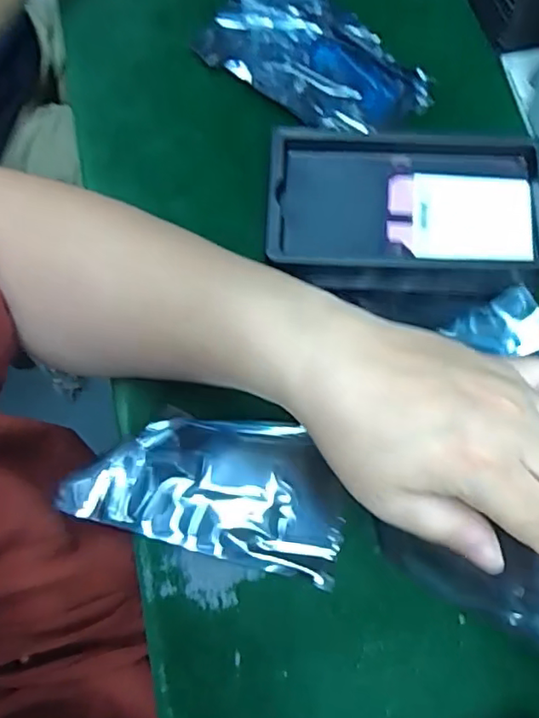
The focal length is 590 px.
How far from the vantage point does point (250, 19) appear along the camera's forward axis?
0.45 m

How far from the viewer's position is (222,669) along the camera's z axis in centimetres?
27.5

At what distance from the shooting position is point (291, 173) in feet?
1.23

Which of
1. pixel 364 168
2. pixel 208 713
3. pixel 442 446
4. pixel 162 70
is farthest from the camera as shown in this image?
pixel 162 70

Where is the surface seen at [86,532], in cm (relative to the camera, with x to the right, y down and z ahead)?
(-9.3, 9.0, 29.5)

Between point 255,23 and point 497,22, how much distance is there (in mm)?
167

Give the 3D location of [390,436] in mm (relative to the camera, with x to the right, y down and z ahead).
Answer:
(43, 29, 203)

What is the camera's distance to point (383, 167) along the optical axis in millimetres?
380

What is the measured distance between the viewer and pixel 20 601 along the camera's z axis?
0.25 metres

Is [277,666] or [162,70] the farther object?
[162,70]

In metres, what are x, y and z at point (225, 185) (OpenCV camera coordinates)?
(-0.026, -0.103, 0.396)

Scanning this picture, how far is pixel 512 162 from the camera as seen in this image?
37.6cm

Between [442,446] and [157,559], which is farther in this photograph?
[157,559]

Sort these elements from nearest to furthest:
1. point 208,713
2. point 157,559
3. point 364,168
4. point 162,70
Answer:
1. point 208,713
2. point 157,559
3. point 364,168
4. point 162,70

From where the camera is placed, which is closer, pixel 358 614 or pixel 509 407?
pixel 509 407

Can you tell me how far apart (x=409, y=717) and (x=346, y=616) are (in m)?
0.06

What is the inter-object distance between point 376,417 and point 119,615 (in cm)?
18.3

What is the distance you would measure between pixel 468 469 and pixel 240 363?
0.329 feet

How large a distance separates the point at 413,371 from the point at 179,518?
154 millimetres

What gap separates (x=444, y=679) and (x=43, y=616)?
7.67 inches

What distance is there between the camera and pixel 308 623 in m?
0.28

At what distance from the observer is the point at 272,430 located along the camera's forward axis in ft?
1.06

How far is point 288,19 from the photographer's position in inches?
17.69
